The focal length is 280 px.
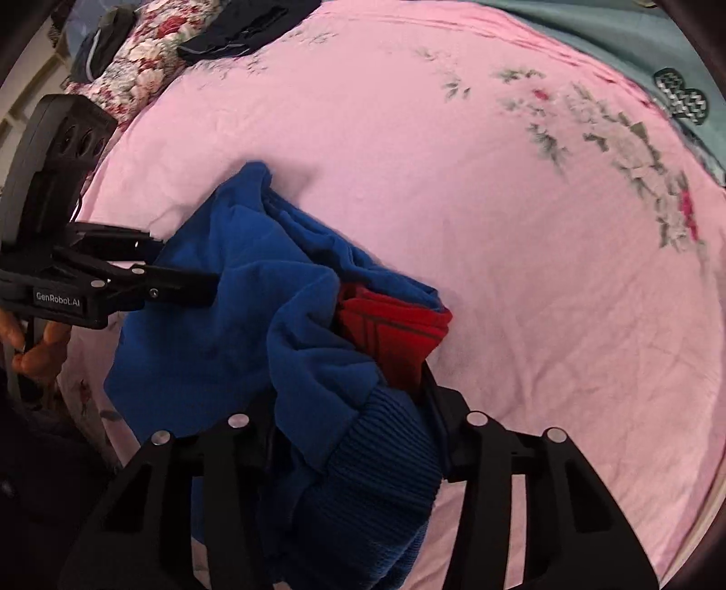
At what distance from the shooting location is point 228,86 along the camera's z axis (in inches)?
11.52

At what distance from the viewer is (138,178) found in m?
0.275

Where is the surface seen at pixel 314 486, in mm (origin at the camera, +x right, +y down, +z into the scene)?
(-15, 63, 78)

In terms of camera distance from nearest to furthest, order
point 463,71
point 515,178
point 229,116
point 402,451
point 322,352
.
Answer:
point 402,451, point 322,352, point 515,178, point 463,71, point 229,116

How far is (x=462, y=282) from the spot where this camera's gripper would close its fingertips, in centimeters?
9.0

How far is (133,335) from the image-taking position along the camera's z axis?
0.441 ft

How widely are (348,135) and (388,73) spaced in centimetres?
11.7

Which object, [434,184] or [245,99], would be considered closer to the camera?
[434,184]

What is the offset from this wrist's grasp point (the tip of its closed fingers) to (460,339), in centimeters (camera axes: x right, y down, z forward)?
(6.0, -1.1, 3.2)

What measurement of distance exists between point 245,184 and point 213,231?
0.040m

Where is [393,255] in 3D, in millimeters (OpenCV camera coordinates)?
(23, -28, 183)

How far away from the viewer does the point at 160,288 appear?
10.6cm

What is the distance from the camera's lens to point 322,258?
0.526ft

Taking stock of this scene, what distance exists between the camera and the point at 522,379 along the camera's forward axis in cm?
14.7

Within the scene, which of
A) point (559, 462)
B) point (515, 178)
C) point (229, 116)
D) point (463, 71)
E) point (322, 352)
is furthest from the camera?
point (229, 116)

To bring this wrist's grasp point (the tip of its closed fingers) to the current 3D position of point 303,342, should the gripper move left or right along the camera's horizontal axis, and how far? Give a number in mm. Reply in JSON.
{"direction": "left", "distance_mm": 22}

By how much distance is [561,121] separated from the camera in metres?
0.192

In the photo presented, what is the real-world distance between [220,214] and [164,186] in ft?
0.620

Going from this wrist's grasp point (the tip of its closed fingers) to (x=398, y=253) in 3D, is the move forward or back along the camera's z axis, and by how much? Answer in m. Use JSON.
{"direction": "forward", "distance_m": 0.054}

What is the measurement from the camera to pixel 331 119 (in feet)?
0.756

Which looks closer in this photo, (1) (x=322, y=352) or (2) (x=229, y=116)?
(1) (x=322, y=352)

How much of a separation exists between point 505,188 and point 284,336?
0.193m

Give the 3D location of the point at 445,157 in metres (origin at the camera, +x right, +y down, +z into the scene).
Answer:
(0.071, -0.114, 0.199)

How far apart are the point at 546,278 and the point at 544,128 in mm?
166

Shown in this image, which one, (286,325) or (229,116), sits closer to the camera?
(286,325)

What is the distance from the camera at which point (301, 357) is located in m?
0.093
